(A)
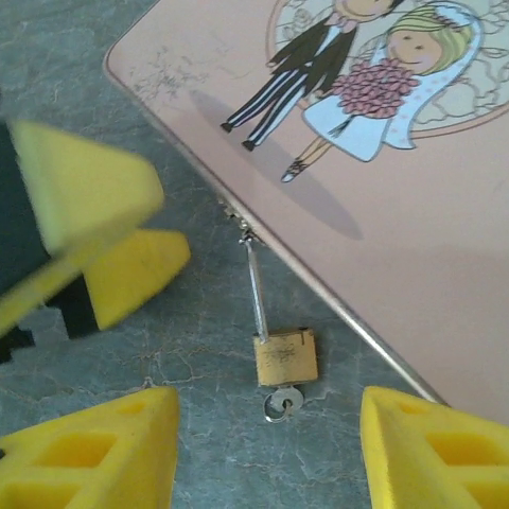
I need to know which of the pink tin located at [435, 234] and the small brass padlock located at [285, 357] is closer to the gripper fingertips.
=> That would be the pink tin.
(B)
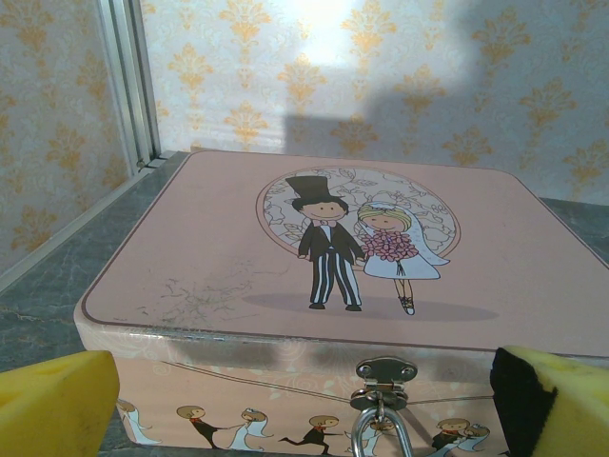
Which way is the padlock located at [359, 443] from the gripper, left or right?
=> The answer is right.
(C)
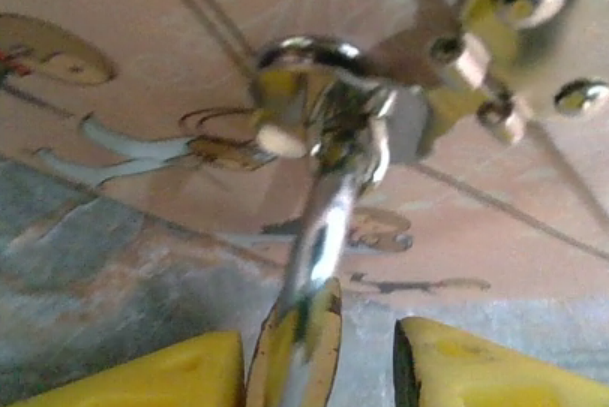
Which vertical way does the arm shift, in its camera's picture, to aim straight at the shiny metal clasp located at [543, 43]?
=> Go up to aim at the shiny metal clasp located at [543, 43].
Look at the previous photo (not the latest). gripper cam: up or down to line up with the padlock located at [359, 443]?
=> Down from the camera's view.
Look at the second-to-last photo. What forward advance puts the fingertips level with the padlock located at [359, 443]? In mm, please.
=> The padlock located at [359, 443] is 26 mm ahead.
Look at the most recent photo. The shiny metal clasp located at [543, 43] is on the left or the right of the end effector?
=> Looks like right.
